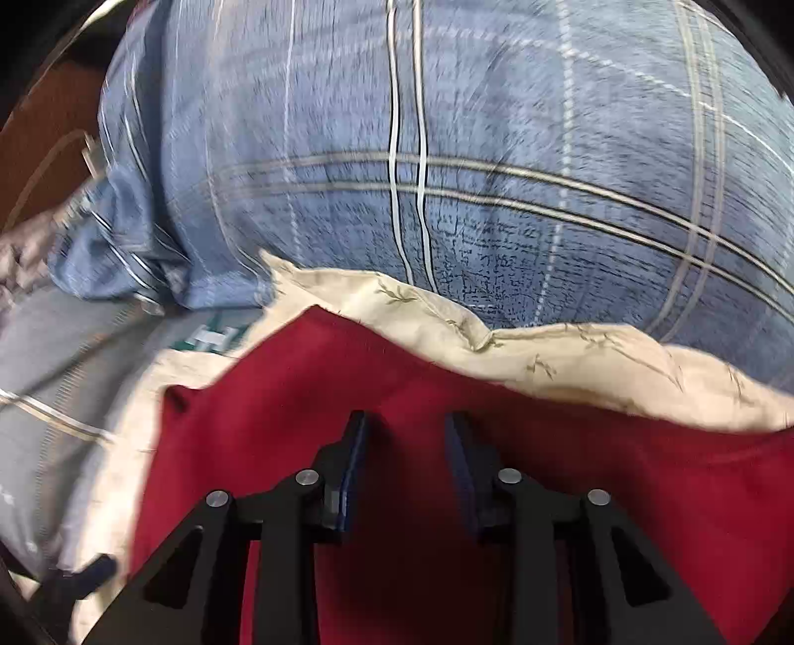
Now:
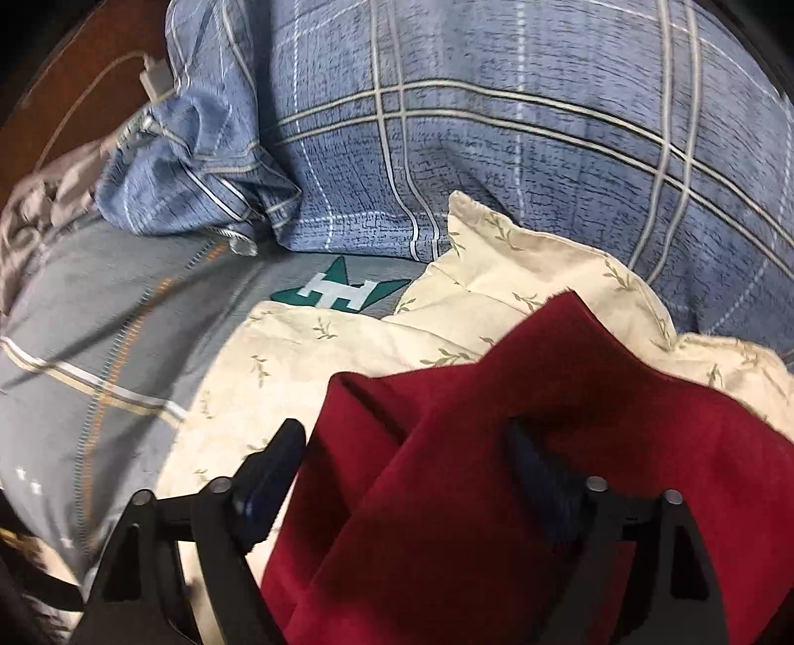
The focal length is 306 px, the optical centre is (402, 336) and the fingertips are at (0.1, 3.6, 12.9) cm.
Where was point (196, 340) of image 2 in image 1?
[120, 383]
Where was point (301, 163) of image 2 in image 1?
[184, 238]
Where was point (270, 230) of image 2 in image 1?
[170, 293]
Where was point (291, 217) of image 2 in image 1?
[184, 281]
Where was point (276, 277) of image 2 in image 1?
[176, 330]
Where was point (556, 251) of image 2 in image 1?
[336, 282]
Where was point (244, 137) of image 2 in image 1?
[143, 221]
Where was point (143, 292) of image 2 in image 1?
[82, 343]
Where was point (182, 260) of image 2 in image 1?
[109, 319]
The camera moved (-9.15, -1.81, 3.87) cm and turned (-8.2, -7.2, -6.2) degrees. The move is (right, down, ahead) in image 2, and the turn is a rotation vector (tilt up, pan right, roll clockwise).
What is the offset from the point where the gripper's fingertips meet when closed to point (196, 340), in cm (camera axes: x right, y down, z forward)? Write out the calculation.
In image 1: (120, 383)
Lens distortion: too large to triangulate
Depth ≈ 19.2 cm
Right of the camera ≈ -15.5 cm
Down from the camera ≈ 0.3 cm
From the fingertips = (right, down, depth) − fingertips = (-15.5, 0.3, 19.2) − (0.1, 3.6, 12.9) = (-15.6, -3.3, 6.3) cm
Would closing now pinch that exact spot? no
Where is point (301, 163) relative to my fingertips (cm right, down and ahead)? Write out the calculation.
In image 1: (184, 238)
Lens distortion: too large to triangulate
Depth ≈ 19.7 cm
Right of the camera ≈ -7.7 cm
Down from the camera ≈ -13.2 cm
From the fingertips = (right, down, depth) − fingertips = (-7.7, -13.2, 19.7) − (0.1, 3.6, 12.9) = (-7.8, -16.8, 6.8) cm
Would closing now pinch that exact spot? no
